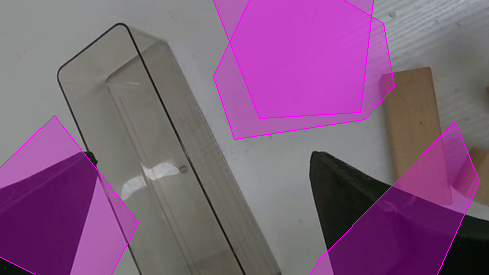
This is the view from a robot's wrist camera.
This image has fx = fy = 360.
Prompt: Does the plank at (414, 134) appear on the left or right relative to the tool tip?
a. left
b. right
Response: b

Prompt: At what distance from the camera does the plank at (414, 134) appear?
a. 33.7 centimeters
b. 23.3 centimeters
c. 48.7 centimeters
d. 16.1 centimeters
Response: b

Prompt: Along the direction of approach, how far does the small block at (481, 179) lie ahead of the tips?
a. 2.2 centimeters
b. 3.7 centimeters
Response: a

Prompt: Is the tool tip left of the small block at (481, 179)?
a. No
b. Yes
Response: b

